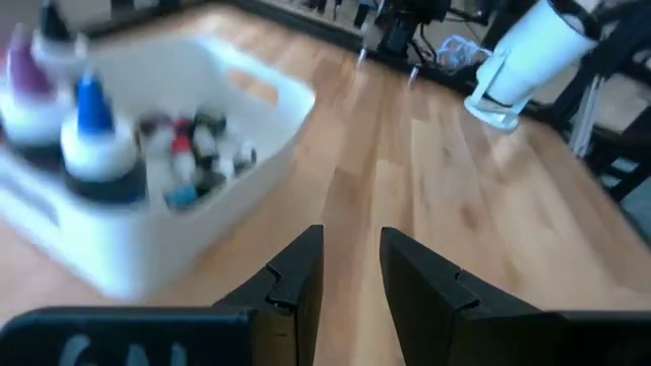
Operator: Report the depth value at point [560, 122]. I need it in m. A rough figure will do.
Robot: 0.66 m
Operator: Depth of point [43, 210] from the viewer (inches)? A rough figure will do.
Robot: 6 in
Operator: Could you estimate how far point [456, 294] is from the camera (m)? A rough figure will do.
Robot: 0.06 m
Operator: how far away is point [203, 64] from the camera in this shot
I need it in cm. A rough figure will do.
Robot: 30 cm
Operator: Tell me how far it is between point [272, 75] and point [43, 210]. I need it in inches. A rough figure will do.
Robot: 7 in
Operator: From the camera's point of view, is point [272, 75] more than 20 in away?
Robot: no
